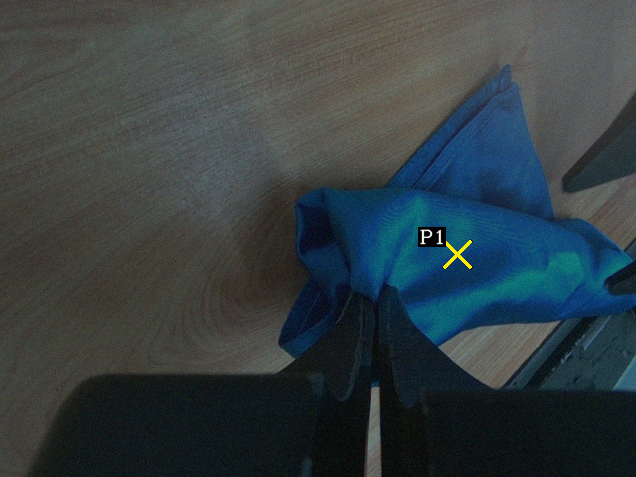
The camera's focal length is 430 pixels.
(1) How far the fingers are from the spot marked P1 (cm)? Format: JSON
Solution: {"answer_cm": 4.2}
